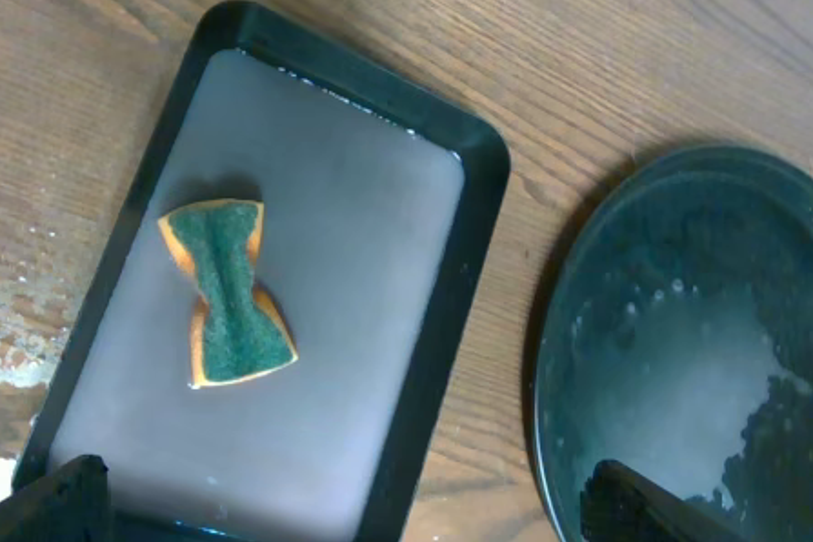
Query: Tell me if the sponge at (231, 295) is further right than the fingers.
Result: nope
Query: What is the lateral distance, with direction, from the gripper tips to the small rectangular tray at (333, 299)? Give it in cm. Reply in plain English.
Result: For the small rectangular tray at (333, 299): 0.8 centimeters to the left.
Query: From the fingertips, how far forward (along the gripper axis) is the small rectangular tray at (333, 299)? Give it in cm. Tell me briefly.
Result: About 23.1 centimeters, forward only.
